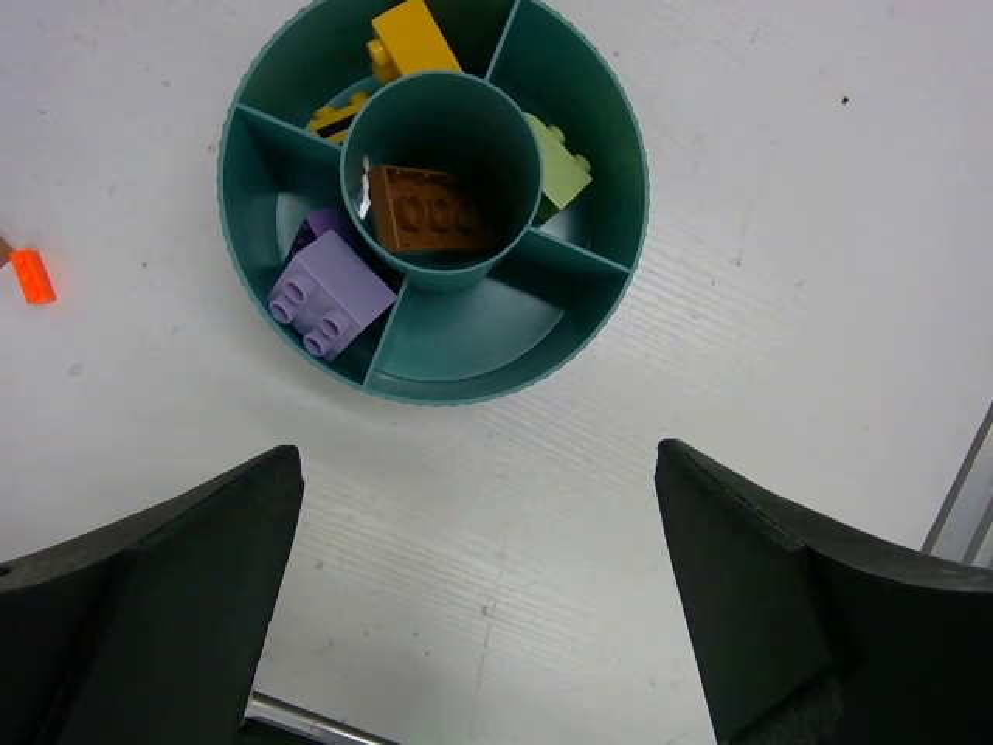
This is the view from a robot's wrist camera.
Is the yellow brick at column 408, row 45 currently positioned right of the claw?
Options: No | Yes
No
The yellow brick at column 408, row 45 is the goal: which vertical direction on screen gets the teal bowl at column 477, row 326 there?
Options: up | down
up
